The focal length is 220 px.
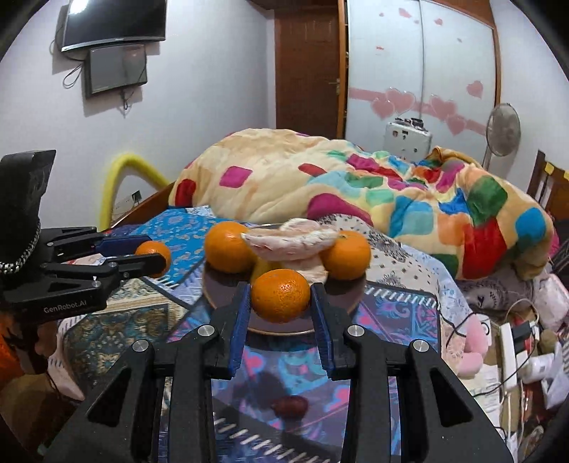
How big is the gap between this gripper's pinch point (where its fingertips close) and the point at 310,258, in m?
0.092

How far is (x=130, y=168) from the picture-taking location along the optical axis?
108.6cm

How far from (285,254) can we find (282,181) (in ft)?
1.371

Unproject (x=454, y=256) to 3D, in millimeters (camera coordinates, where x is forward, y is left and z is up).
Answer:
(383, -404, -46)

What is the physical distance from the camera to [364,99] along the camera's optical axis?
1567 mm

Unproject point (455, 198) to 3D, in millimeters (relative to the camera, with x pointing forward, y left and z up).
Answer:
(525, -564, 120)

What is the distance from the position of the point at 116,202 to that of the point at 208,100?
1.124m

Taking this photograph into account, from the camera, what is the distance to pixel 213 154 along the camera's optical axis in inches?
29.06

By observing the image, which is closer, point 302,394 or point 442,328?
point 302,394

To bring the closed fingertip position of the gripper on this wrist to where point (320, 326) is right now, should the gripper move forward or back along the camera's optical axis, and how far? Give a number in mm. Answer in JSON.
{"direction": "back", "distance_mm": 45}

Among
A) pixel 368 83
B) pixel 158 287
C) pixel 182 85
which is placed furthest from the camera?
pixel 368 83

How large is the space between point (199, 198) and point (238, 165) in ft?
0.548

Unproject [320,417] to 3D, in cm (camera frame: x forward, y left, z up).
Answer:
(13.2, -3.5, -14.7)

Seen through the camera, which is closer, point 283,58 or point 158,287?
point 158,287

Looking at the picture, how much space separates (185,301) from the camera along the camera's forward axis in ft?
0.775

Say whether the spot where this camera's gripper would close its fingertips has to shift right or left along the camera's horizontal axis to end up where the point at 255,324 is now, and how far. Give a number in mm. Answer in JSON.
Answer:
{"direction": "left", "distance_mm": 22}

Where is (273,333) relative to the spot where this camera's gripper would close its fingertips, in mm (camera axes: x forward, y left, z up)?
(52, 5, -49)

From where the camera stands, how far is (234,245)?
9.27 inches

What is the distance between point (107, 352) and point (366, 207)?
554mm

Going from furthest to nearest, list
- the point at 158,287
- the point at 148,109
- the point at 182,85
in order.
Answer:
1. the point at 182,85
2. the point at 148,109
3. the point at 158,287

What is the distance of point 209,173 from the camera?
0.698 m

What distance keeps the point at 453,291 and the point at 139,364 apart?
522 mm

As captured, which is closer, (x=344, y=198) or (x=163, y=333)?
(x=163, y=333)

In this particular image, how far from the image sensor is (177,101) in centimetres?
124.9

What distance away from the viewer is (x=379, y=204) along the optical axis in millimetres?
497

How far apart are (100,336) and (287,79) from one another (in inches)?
113.87

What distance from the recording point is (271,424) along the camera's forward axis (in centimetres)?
12.8
